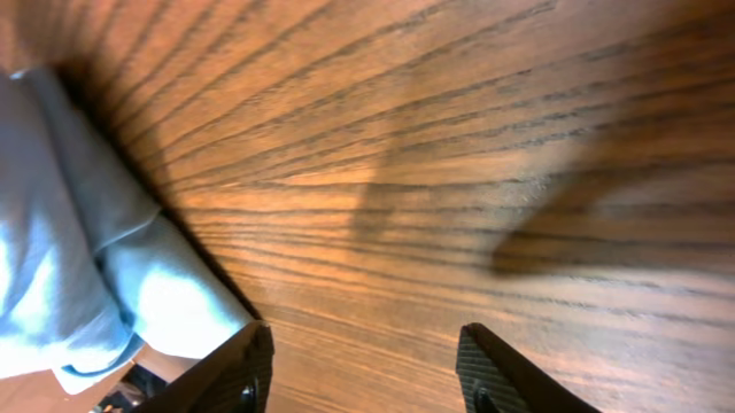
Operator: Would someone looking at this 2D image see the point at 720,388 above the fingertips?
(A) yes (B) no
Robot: B
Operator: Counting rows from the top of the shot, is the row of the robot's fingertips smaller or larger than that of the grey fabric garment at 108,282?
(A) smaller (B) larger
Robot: B
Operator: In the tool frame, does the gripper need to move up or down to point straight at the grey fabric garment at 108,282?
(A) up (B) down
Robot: B
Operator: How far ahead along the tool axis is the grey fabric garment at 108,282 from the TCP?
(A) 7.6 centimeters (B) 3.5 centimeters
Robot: A
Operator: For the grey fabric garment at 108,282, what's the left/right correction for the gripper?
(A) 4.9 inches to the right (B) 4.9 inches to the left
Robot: B
